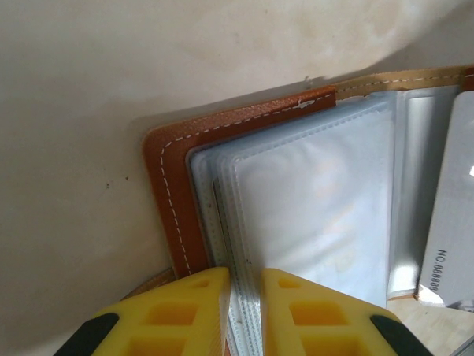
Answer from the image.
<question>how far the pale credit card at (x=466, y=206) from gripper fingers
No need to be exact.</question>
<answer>Approx. 0.08 m.</answer>
